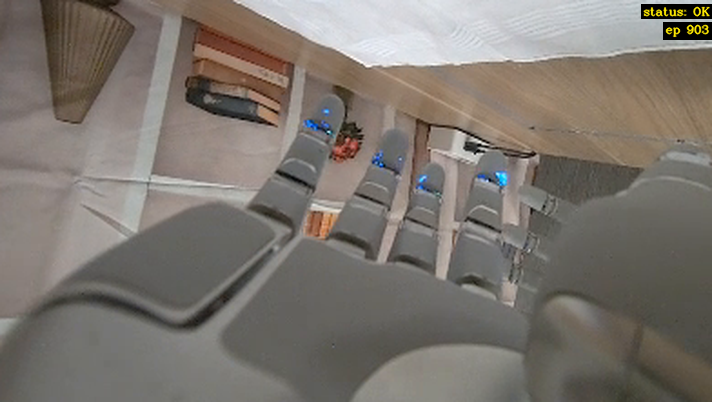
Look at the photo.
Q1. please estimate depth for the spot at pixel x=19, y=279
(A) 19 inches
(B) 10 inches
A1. (A)

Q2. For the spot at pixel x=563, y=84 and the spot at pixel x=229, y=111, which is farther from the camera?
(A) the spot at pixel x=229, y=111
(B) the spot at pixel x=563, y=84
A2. (A)

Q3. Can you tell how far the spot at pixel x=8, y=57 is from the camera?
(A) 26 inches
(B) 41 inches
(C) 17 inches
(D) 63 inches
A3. (C)

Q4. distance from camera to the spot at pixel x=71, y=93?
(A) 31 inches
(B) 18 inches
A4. (B)

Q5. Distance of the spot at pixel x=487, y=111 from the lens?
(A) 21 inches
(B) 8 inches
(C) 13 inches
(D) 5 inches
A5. (A)

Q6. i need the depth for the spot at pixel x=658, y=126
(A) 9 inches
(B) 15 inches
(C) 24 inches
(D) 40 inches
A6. (B)

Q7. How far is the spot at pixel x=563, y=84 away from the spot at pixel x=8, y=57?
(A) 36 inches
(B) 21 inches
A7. (B)

